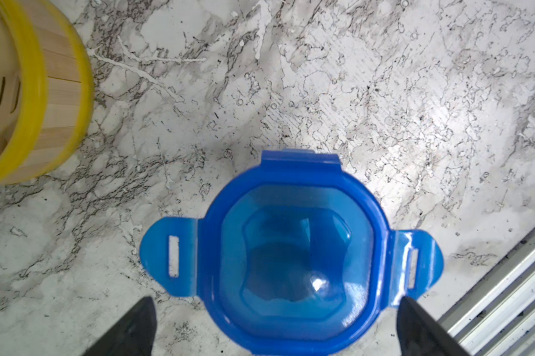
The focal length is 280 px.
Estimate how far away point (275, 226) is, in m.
0.11
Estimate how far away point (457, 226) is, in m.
0.27
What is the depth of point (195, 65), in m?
0.24
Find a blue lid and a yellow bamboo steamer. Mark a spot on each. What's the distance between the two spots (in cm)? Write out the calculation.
Blue lid: at (295, 262), depth ≈ 11.4 cm
Yellow bamboo steamer: at (38, 102), depth ≈ 19.3 cm
Gap across the image ≈ 18.5 cm
Depth gap = 19.3 - 11.4 = 7.9 cm
Total distance = sqrt(gap across the image^2 + depth gap^2) = sqrt(18.5^2 + 7.9^2) = 20.1 cm
